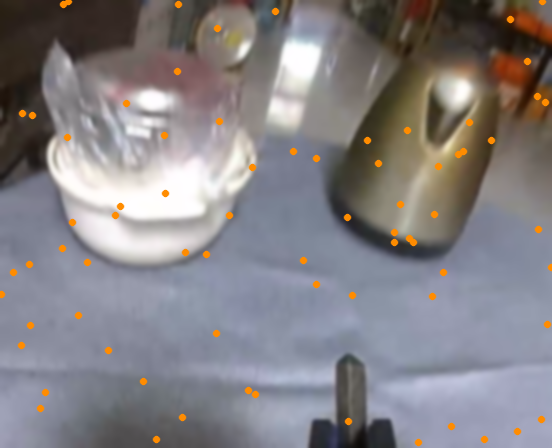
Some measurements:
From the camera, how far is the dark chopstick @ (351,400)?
11.8 centimeters
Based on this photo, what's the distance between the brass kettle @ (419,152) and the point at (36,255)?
35.2 centimeters
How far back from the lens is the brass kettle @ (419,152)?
42.1 centimeters
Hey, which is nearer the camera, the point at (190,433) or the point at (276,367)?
The point at (190,433)
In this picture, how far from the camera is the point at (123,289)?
37.1 centimeters
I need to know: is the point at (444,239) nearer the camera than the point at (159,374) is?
No
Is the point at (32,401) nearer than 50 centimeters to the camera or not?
Yes
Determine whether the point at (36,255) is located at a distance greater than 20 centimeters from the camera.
Yes
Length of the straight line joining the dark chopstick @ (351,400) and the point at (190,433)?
19.9 centimeters
